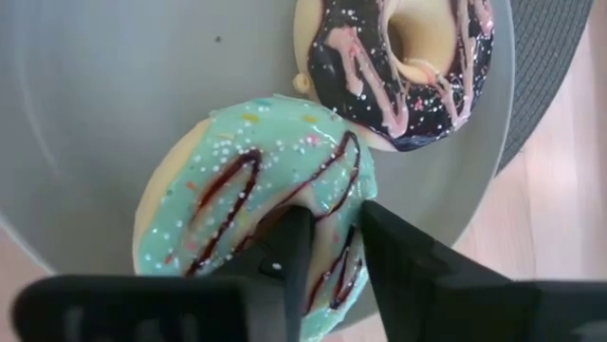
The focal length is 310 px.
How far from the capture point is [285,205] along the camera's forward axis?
8.6cm

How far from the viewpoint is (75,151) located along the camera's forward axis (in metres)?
0.10

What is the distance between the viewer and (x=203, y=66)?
0.375 feet

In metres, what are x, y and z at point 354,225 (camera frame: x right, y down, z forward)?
(0.016, 0.016, 0.095)

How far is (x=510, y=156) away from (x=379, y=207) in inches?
5.05

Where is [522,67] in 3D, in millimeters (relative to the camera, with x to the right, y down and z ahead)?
(126, -60, 177)

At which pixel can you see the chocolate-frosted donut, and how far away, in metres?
[403,70], 0.109 metres

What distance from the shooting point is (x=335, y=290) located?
0.10 m

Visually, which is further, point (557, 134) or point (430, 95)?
point (557, 134)

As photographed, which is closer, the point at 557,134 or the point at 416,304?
the point at 416,304

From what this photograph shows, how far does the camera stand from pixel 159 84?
0.11 meters

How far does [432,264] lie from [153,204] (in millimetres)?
70

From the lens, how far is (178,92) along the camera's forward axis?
11.2 cm

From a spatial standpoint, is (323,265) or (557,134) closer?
(323,265)

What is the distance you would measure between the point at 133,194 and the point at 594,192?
11.48 inches

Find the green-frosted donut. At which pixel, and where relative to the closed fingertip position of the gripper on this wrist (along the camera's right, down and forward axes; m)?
(257,203), offset (-0.023, -0.010, -0.026)

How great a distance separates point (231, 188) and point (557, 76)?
0.709 ft

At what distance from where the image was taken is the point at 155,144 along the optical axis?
108 millimetres

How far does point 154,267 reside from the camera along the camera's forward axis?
0.275 feet

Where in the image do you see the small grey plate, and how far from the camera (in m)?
(115,105), 0.102 m
